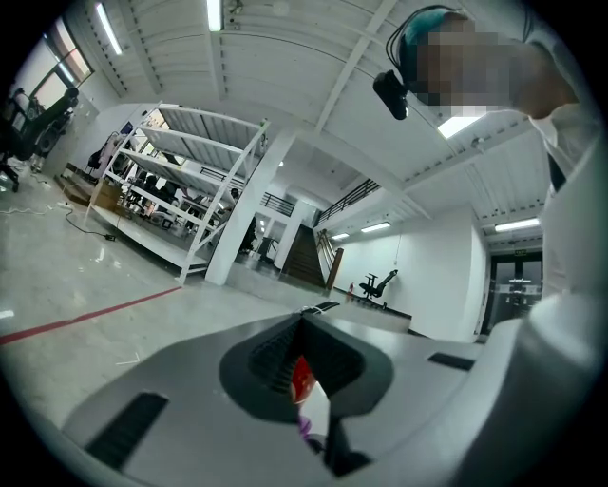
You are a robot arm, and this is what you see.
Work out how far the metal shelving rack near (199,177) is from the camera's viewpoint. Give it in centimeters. 116.2
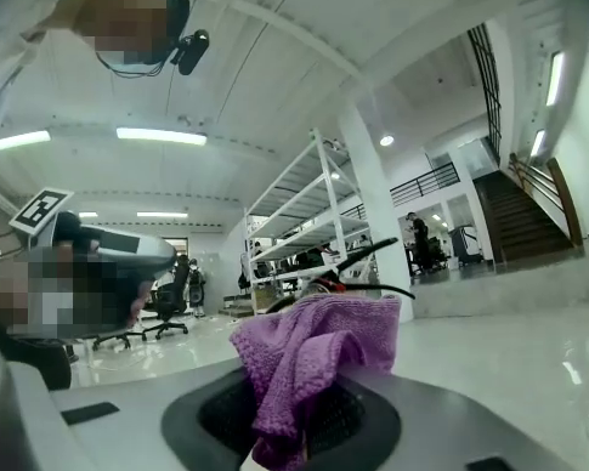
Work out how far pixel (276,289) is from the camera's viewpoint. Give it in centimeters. 291.1
